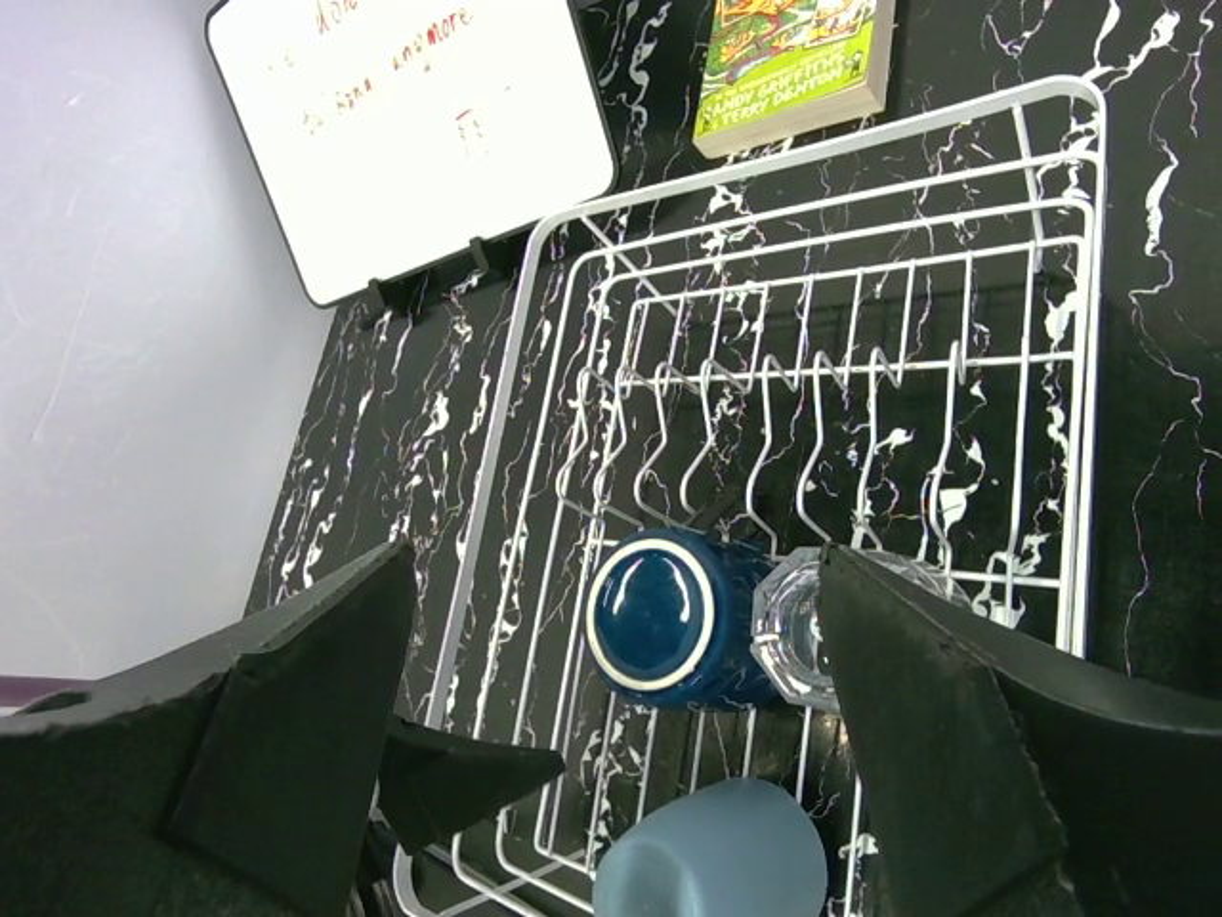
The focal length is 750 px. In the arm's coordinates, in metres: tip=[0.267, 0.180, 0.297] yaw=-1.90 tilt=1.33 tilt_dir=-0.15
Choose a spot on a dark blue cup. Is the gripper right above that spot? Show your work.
Dark blue cup: pixel (669, 606)
Spot straight below the gripper: (972, 689)
Error right in the image: about -0.100 m
Error up in the image: about 0.036 m
Image right, in the arm's axes = (cos(yaw), sin(yaw)) = (cos(-1.90), sin(-1.90)) = (-0.323, -0.946)
Image up, in the arm's axes = (-sin(yaw), cos(yaw)) = (0.946, -0.323)
Move = error right * image right + error up * image up = -0.100 * (-0.323, -0.946) + 0.036 * (0.946, -0.323) = (0.066, 0.083) m
Goal = tip + move = (0.267, 0.180) + (0.066, 0.083) = (0.333, 0.263) m
Distance to move = sqrt(0.066^2 + 0.083^2) = 0.106 m
Lined up (within 0.02 m)? 0.106 >= 0.02, so no
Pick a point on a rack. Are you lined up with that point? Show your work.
Rack: pixel (854, 367)
Spot straight below the gripper: (972, 689)
Error right in the image: about -0.028 m
Error up in the image: about 0.182 m
Image right, in the arm's axes = (cos(yaw), sin(yaw)) = (cos(-1.90), sin(-1.90)) = (-0.323, -0.946)
Image up, in the arm's axes = (-sin(yaw), cos(yaw)) = (0.946, -0.323)
Move = error right * image right + error up * image up = -0.028 * (-0.323, -0.946) + 0.182 * (0.946, -0.323) = (0.181, -0.032) m
Goal = tip + move = (0.267, 0.180) + (0.181, -0.032) = (0.448, 0.148) m
Distance to move = sqrt(0.181^2 + (-0.032)^2) = 0.184 m
Lined up (within 0.02 m)? 0.184 >= 0.02, so no
